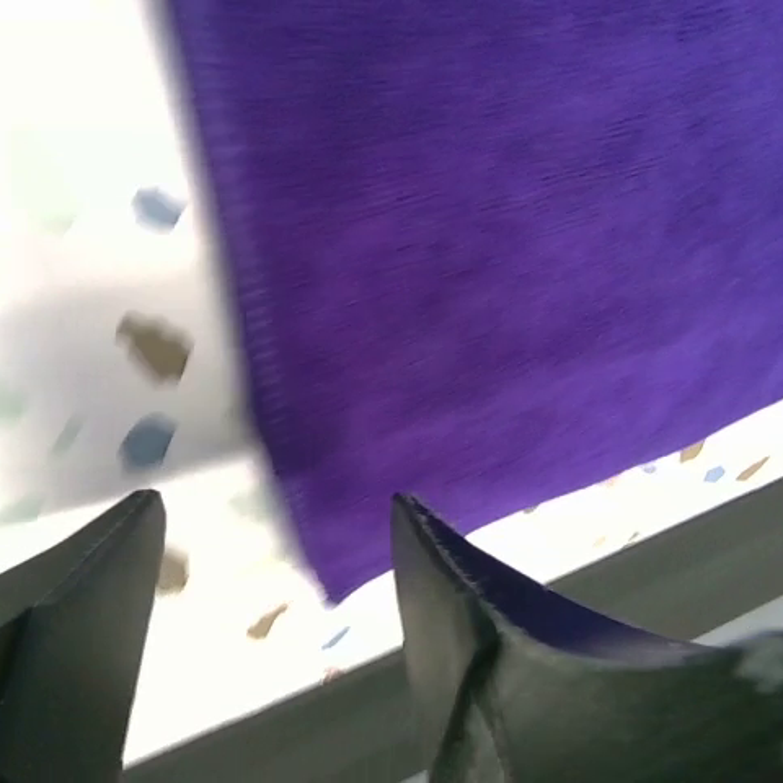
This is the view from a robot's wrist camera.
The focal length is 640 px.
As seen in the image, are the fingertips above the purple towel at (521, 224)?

no

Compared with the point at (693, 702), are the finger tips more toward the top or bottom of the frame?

top

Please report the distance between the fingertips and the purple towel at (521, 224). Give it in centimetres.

8.7

